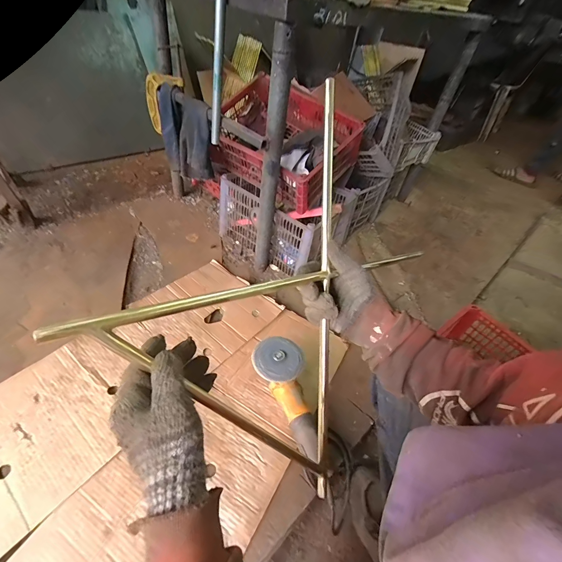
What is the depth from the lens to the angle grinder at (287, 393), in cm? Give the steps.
Edges: (255, 348), (318, 460)
True size across the line of sight ~ 30.3 cm
Apparent size = sqrt((318 - 255)**2 + (460 - 348)**2) = 129 px
Focal length ~ 290 px
Depth = focal length * true size / apparent size = 290 * 30.3 / 129 = 68.1 cm
